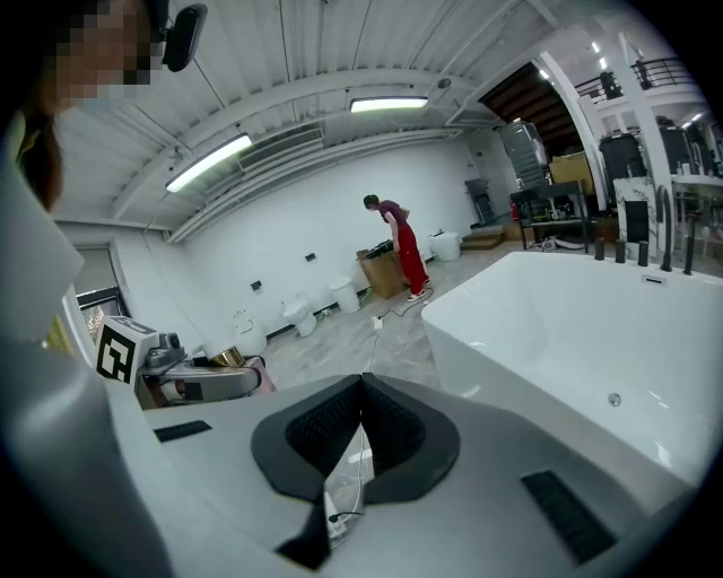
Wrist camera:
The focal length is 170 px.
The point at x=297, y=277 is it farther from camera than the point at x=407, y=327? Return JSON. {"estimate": true}
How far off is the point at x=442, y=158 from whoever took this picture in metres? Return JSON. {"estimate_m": 3.04}
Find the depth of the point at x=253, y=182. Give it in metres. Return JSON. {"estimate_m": 2.06}
